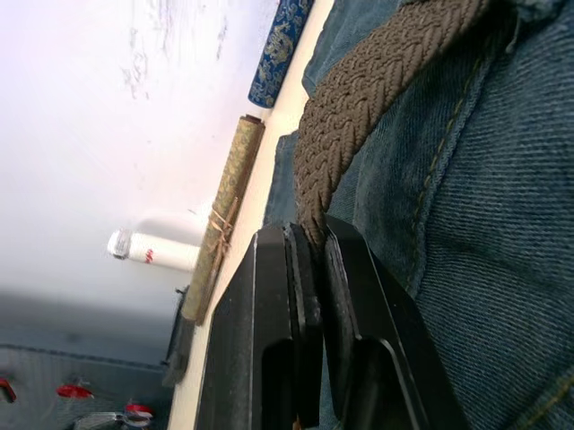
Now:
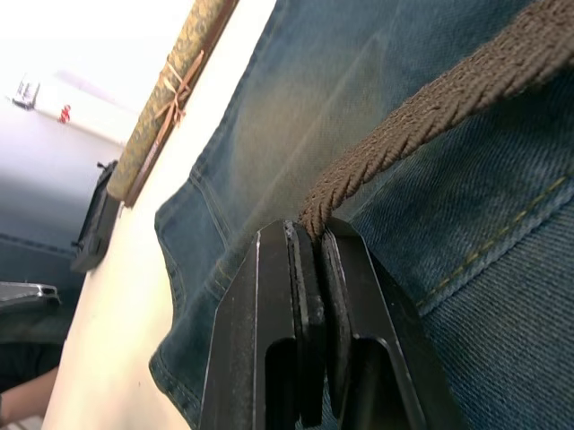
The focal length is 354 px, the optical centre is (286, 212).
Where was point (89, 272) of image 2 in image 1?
[177, 385]
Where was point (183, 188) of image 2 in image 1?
hidden
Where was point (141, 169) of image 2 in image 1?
[204, 294]
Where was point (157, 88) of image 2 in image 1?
[208, 229]
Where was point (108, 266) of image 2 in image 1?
[189, 380]
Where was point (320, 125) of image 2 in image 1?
hidden
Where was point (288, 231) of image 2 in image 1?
on the gripper
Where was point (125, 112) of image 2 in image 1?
[192, 245]
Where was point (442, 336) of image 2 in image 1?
on the gripper
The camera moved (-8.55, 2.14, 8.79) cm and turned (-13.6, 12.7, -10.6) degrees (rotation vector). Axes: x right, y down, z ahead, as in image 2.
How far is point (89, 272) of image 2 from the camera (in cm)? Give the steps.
Same point in image 1: (177, 385)
Lens distortion: small
With the camera's turn undone = (177, 385) rotated by (13.6, -12.7, 10.6) degrees = (72, 272)
Disparity in x = 72 - 89 = -17 px
Pixels from centre = 72 - 286 = -214 px
Depth = (focal length × move right - pixels from centre × move ahead) / disparity = (354 × (-8.55) - (-214) × 8.79) / (-17) = (-3026.7 - (-1881.06)) / (-17) = -1145.64 / (-17) = 67.4 cm
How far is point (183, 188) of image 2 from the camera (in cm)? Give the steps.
Same point in image 1: hidden, so can't triangulate
Depth by eye ≈ 35.1 cm
